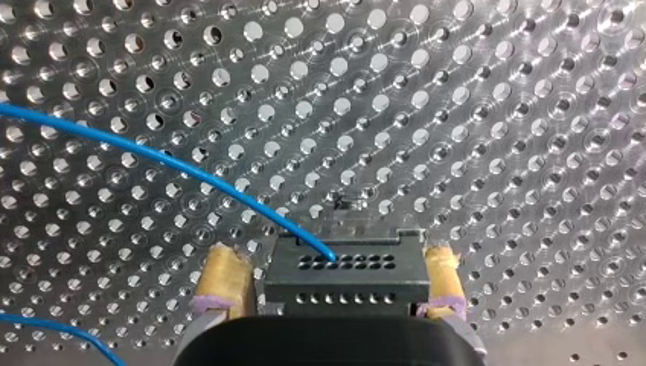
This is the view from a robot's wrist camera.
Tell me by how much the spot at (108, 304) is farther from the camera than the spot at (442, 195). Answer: 4.3cm.
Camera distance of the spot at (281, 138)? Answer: 24.3cm.
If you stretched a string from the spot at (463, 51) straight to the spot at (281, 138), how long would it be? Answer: 10.0cm.
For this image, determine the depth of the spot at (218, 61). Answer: 22.8cm.
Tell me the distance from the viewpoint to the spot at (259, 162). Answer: 24.9cm.
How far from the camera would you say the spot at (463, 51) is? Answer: 22.0cm.
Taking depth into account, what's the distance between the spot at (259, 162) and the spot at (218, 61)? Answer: 5.5cm.
